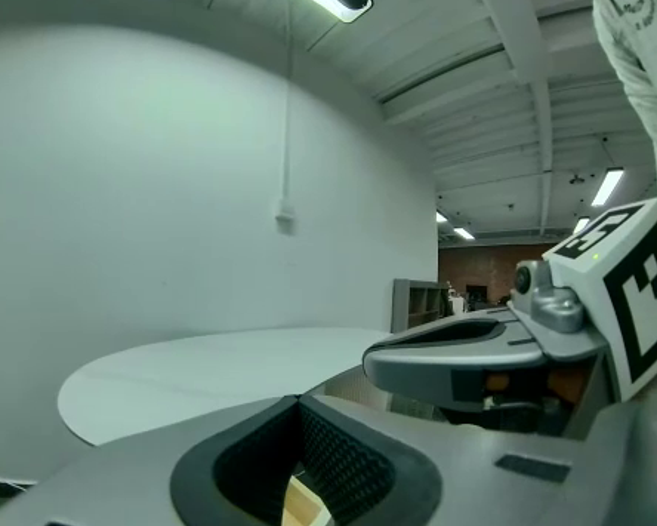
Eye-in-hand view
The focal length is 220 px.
* **lens-to-point at 407,153 distance:** 203.5 centimetres.
* **direct distance the point at 407,153–the point at 133,191:** 216.7 centimetres.
* **the point at 320,353 vs the point at 204,249 nearer camera:** The point at 320,353.
